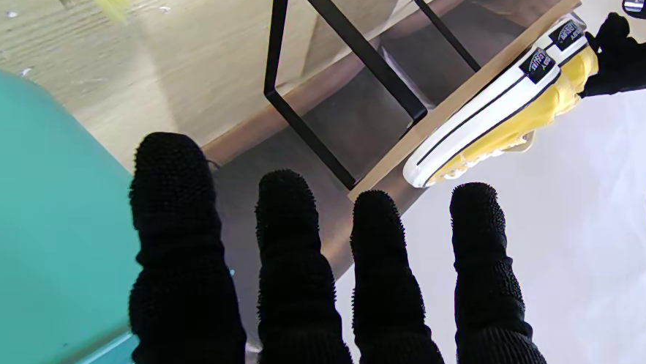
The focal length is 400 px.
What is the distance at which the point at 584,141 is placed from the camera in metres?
0.58

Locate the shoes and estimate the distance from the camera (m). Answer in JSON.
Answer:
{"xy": [512, 119], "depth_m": 0.323}

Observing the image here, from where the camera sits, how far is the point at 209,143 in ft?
1.58

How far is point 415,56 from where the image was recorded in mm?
591

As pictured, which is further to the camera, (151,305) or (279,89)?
(279,89)

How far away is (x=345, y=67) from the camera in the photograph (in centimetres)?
56.3

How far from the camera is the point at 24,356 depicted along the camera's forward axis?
0.11 meters

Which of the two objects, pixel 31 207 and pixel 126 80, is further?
pixel 126 80

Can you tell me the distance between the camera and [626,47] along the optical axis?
352 mm

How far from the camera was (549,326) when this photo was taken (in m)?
0.47

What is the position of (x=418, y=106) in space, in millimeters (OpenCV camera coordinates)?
(71, -56, 290)

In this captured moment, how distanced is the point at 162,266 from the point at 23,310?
0.222 feet

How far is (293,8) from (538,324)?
1.495 feet

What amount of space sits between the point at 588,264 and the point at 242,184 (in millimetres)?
473

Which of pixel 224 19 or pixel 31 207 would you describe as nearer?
pixel 31 207

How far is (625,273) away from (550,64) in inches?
15.54

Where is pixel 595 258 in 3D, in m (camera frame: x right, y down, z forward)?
(0.381, 0.107, 0.512)

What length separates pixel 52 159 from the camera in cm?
18.8
